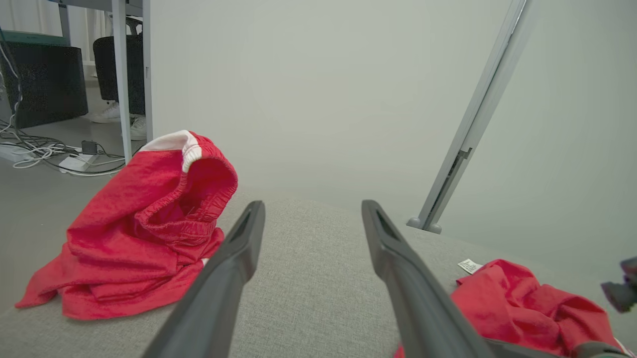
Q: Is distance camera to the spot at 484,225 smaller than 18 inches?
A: No
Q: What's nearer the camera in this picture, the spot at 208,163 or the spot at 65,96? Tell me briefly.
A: The spot at 208,163 is in front.
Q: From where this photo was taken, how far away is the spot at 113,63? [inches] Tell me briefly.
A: Close to 57.4 inches.
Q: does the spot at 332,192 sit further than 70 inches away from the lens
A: No
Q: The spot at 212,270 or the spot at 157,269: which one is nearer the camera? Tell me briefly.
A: The spot at 212,270 is the nearer one.
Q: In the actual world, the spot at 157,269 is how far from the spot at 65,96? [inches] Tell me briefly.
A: The distance is about 83.4 inches.
